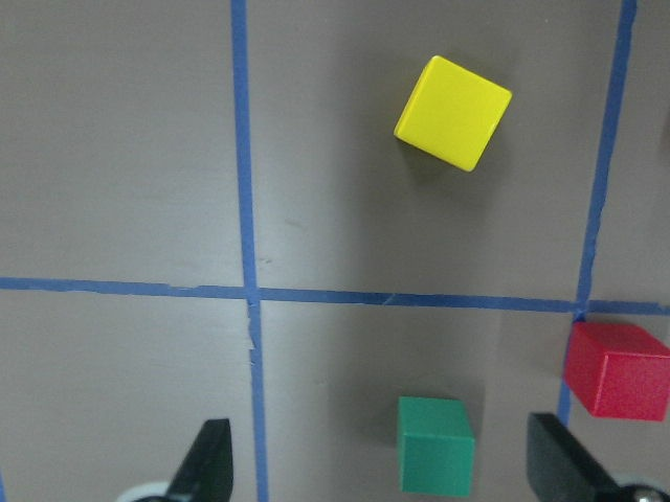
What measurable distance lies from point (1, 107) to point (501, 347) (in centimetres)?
40.1

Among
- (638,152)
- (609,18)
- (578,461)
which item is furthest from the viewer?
(638,152)

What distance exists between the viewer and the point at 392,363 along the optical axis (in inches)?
14.73

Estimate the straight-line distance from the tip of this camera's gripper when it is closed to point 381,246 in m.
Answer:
0.201

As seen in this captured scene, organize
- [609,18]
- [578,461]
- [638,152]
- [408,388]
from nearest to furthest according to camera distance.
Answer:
[578,461]
[609,18]
[638,152]
[408,388]

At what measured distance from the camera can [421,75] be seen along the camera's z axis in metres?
0.288

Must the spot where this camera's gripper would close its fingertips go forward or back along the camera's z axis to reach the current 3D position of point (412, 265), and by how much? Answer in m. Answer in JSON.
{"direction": "forward", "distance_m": 0.192}

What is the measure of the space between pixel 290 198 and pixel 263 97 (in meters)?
0.070

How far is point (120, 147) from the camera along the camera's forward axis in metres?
0.342

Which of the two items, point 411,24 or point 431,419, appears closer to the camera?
point 411,24

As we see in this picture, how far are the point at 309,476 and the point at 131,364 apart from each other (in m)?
0.173

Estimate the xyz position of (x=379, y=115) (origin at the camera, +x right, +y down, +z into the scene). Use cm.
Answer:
(2.8, -9.2, 32.6)

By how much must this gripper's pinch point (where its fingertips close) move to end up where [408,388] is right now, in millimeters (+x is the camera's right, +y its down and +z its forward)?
(43, 49, 219)

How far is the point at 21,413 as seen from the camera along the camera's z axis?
408 mm

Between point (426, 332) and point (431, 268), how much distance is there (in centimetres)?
5.0

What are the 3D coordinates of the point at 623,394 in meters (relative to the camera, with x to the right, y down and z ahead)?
(0.186, 0.092, 0.315)

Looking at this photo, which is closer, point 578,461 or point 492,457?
point 578,461

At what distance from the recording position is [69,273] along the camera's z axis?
37.1 cm

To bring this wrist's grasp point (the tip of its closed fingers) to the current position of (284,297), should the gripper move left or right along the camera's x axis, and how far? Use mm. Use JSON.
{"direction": "left", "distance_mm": 53}

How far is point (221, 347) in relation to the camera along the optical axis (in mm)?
380

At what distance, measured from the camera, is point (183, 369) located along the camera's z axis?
1.269ft

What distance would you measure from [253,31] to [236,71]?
1.09 inches

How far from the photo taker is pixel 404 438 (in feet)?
1.096

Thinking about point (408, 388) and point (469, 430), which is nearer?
point (469, 430)

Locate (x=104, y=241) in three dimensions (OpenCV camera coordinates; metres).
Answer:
(-0.174, -0.009, 0.362)

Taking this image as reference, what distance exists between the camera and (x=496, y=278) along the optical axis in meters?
0.351

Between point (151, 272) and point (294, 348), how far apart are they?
123 mm
